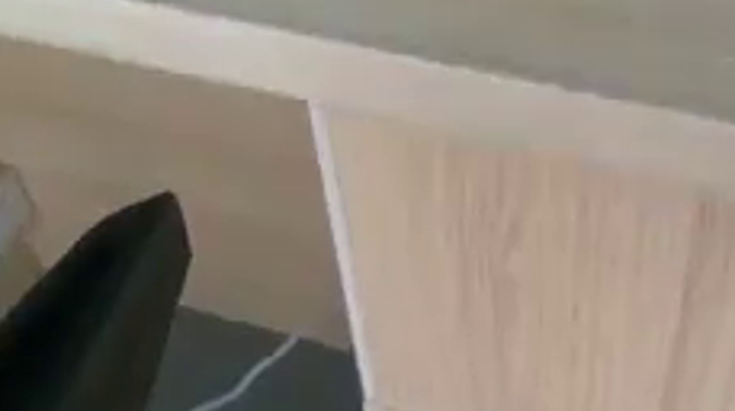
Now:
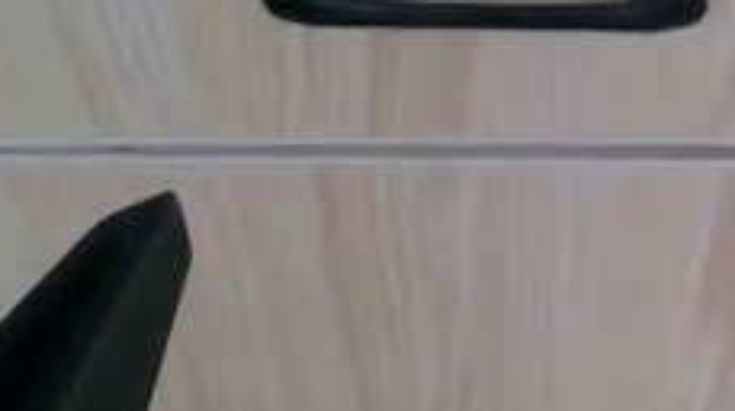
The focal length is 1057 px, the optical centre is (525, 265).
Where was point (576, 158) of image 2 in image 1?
out of view
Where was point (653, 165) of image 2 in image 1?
out of view
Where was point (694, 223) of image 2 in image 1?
out of view
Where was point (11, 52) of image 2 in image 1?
[601, 390]
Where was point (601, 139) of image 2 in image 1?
out of view
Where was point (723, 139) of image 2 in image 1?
out of view
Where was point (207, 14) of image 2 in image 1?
out of view
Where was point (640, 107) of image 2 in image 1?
out of view
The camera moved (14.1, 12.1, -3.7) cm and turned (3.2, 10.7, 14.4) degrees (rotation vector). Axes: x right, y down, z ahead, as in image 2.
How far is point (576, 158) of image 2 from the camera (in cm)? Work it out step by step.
In image 1: out of view, so can't triangulate
Depth ≈ 38.6 cm
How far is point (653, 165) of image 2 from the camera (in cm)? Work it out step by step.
In image 1: out of view, so can't triangulate
Depth ≈ 39.2 cm
